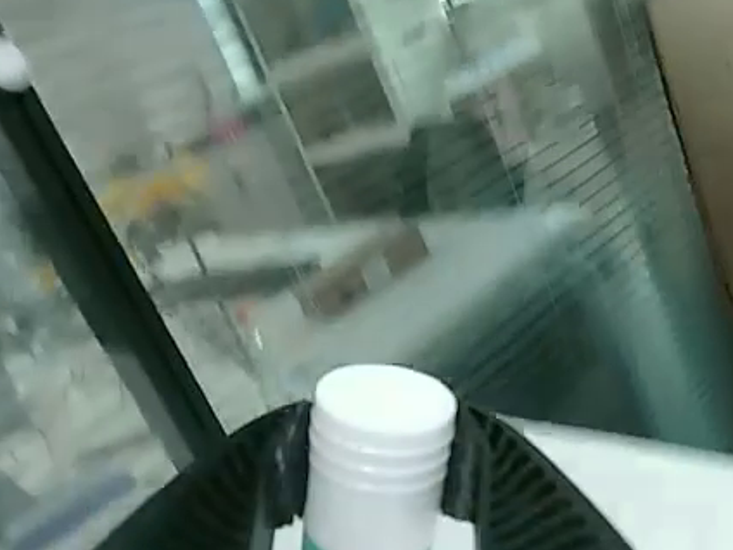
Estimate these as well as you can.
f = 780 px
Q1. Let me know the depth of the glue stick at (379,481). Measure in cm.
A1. 12.0 cm.

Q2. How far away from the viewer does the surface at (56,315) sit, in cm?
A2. 58.4 cm.

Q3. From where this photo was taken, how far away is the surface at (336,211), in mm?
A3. 705 mm.

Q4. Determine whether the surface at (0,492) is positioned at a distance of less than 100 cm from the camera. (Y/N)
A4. Y.

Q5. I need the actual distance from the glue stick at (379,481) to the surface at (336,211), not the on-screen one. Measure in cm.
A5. 59.3 cm.

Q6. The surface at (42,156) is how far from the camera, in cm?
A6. 56.7 cm.

